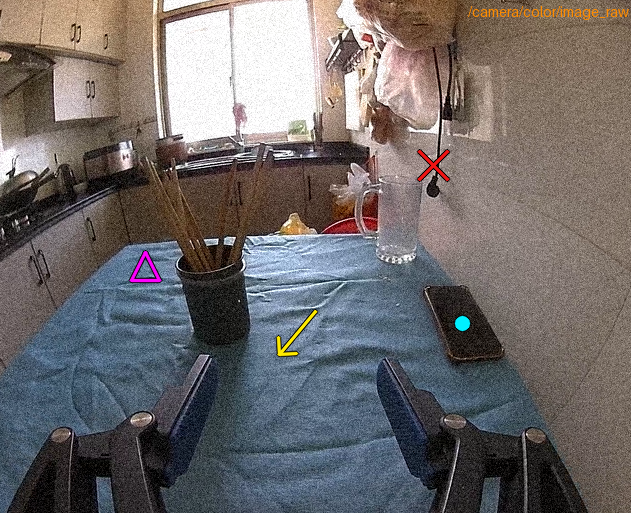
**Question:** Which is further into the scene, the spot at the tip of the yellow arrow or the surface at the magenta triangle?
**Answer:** the surface at the magenta triangle

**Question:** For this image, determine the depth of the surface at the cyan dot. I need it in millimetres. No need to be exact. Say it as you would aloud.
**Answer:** three hundred fifty-eight millimetres

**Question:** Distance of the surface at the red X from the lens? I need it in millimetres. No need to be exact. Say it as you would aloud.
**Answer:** seven hundred fifty-four millimetres

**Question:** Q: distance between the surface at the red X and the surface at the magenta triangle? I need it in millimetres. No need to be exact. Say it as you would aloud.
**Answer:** seven hundred sixty-two millimetres

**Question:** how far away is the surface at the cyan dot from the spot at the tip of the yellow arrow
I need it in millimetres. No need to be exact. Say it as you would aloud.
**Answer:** two hundred forty-four millimetres

